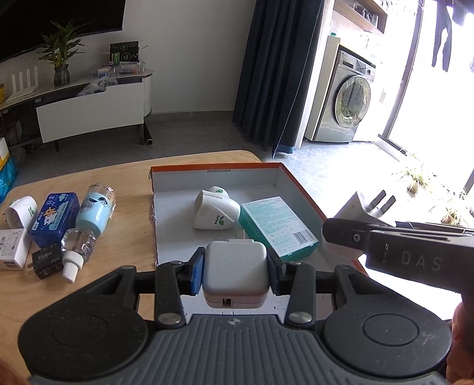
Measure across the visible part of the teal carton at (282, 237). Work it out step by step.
Physical size ≈ 10.4 cm
Endpoints: (251, 201), (301, 258)
Apparent size = sqrt((301 - 251)^2 + (258 - 201)^2) = 76 px
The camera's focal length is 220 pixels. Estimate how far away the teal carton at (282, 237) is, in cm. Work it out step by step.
Distance = focal length * physical size / apparent size = 220 * 10.4 / 76 = 30.1 cm
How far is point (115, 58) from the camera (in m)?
0.999
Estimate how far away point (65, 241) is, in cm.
21.1
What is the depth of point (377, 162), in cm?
174.6
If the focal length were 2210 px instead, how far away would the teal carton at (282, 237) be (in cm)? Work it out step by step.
Distance = focal length * physical size / apparent size = 2210 * 10.4 / 76 = 302.4 cm
